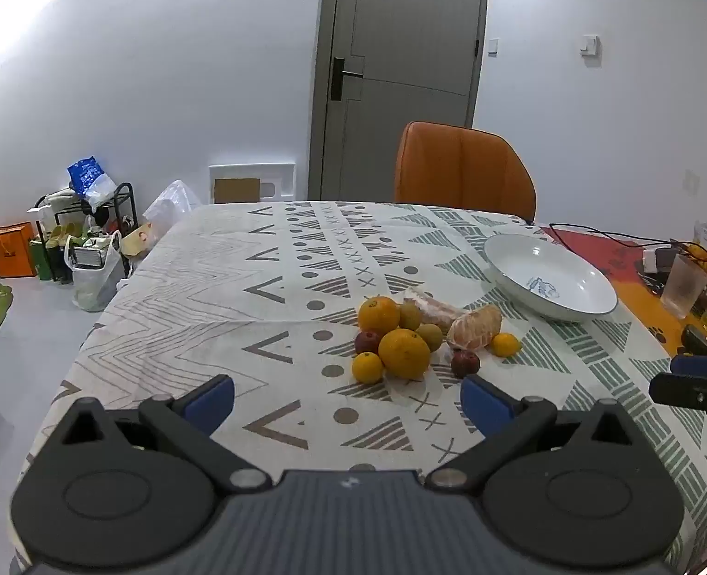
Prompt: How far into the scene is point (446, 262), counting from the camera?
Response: Estimated at 0.461 metres.

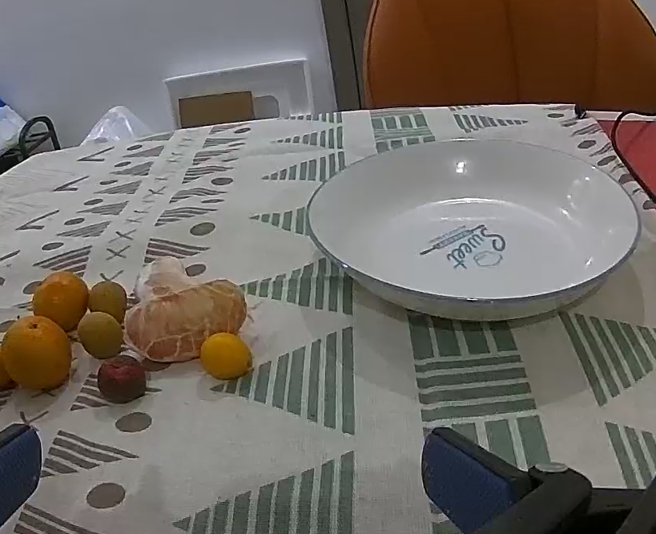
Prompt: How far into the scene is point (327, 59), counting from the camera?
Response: Estimated at 1.770 metres.

